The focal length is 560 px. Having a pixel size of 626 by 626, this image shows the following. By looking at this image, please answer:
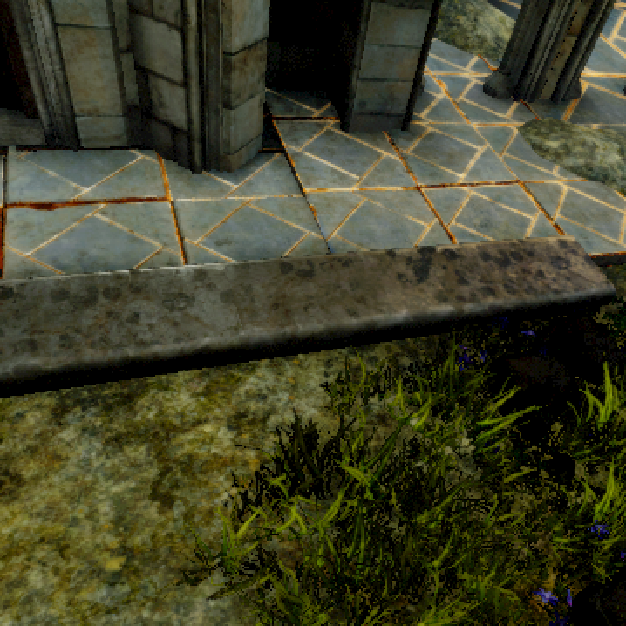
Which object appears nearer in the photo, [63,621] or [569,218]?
[63,621]

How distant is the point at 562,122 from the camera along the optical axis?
20.8ft

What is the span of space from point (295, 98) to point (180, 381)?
3.44m

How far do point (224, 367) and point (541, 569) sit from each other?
224 centimetres

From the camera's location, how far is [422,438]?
316 centimetres

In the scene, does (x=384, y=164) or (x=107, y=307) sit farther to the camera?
(x=384, y=164)

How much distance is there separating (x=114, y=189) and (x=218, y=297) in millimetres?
1439

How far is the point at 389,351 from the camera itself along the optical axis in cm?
393

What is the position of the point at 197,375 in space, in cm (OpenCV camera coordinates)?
(-71, 42, 360)

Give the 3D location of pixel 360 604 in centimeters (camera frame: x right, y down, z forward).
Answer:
(21, 131, 238)

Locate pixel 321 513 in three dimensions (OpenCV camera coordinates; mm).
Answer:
(54, 1073, 2882)

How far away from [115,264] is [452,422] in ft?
8.16

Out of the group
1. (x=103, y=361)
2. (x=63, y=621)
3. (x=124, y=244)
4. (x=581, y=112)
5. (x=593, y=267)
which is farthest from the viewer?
(x=581, y=112)

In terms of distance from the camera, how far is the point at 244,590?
2.53 metres

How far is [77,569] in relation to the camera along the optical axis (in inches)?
101

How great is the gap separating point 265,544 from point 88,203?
289 centimetres

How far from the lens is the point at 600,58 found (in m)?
8.03

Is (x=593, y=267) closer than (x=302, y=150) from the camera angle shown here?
Yes

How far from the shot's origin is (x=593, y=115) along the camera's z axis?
666cm

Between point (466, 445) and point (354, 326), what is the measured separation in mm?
1056

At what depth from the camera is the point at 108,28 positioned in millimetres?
4243

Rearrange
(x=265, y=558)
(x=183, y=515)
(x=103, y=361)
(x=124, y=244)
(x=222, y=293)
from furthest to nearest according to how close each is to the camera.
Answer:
(x=124, y=244)
(x=222, y=293)
(x=103, y=361)
(x=183, y=515)
(x=265, y=558)

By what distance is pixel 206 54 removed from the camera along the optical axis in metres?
4.23
